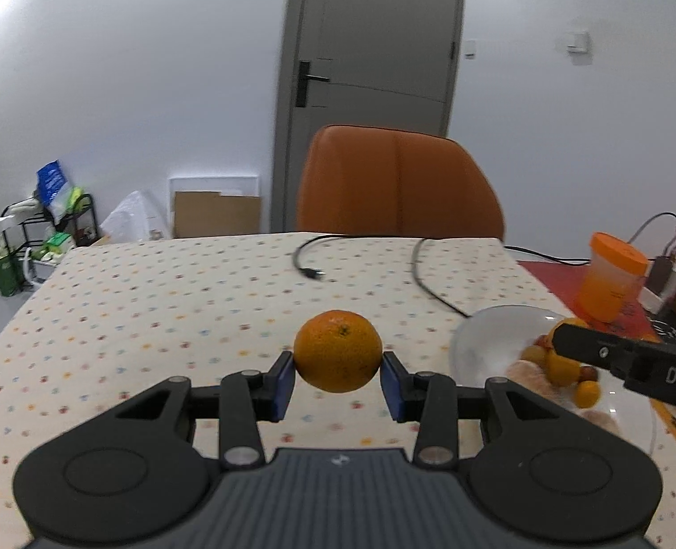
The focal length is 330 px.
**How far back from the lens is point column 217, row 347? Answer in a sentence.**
Along the camera's viewing axis, point column 217, row 347 is 263 mm out.

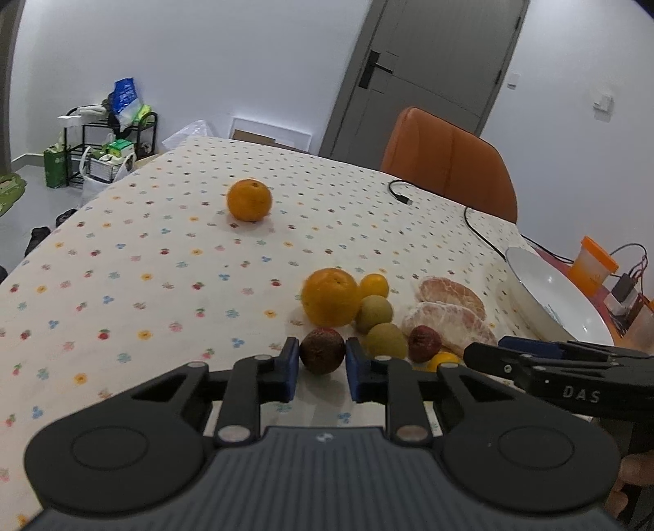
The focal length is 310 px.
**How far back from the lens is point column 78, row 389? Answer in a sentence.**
Along the camera's viewing axis, point column 78, row 389 is 105 mm out.

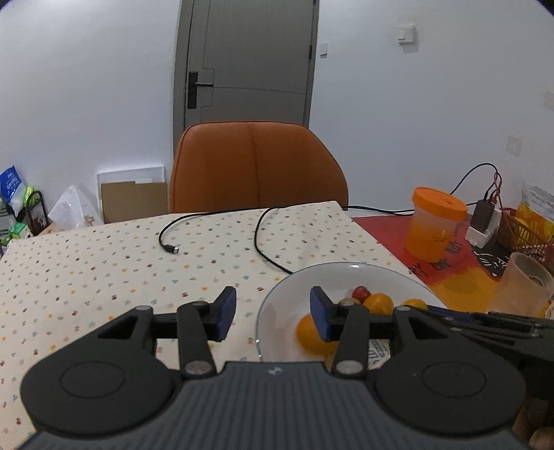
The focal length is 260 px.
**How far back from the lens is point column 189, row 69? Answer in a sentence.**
Along the camera's viewing axis, point column 189, row 69 is 1238 mm out.

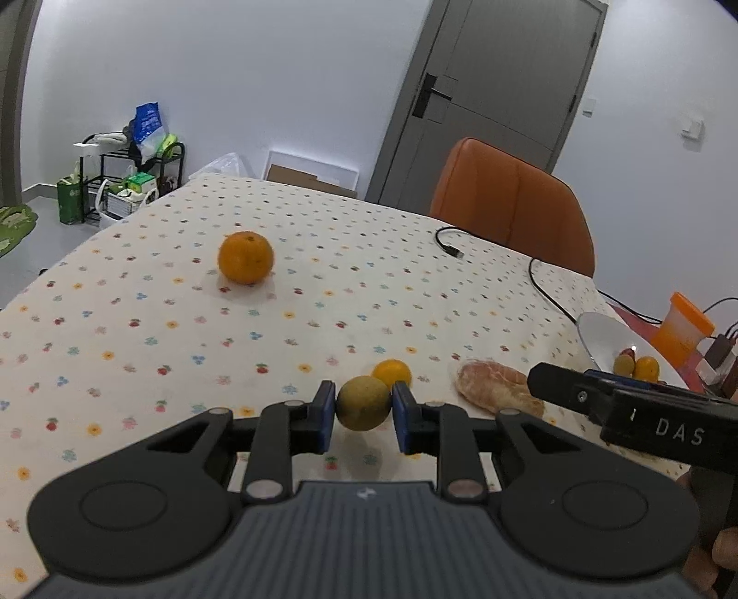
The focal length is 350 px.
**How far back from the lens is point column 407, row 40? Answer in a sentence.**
Along the camera's viewing axis, point column 407, row 40 is 1224 mm out.

